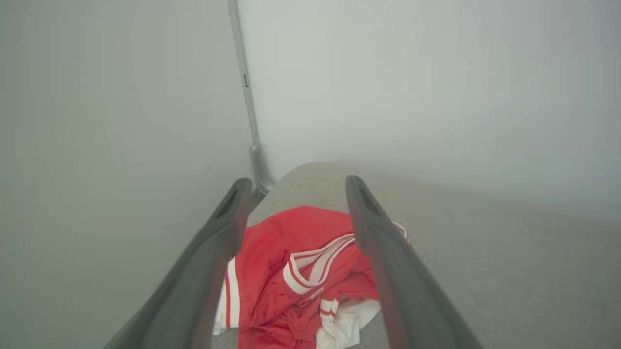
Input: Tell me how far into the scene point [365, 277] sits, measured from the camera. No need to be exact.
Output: ~0.25 metres
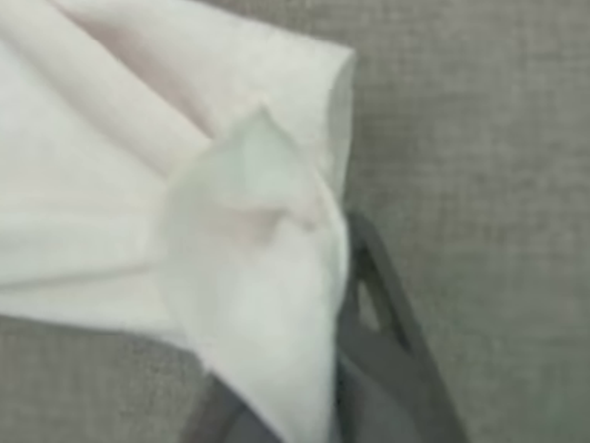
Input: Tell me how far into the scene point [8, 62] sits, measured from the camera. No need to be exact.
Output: ~0.11 metres
